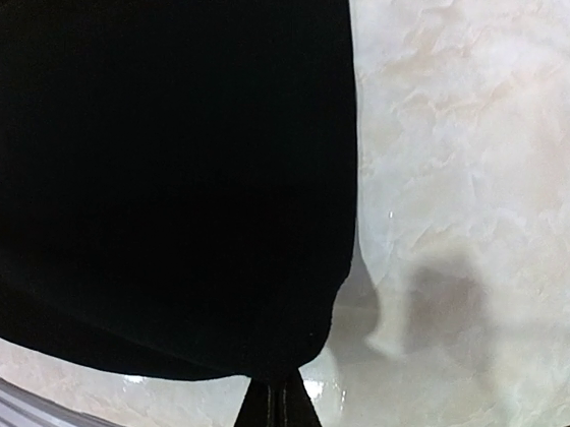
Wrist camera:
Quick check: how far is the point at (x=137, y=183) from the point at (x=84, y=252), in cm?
The distance is about 5.9 cm.
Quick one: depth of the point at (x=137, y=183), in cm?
That's 18.8 cm.
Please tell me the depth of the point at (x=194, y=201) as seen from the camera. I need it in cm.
The depth is 18.2 cm.
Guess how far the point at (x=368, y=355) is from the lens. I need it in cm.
I'd estimate 16.6 cm.
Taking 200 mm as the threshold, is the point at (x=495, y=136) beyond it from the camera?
No
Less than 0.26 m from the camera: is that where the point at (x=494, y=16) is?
Yes
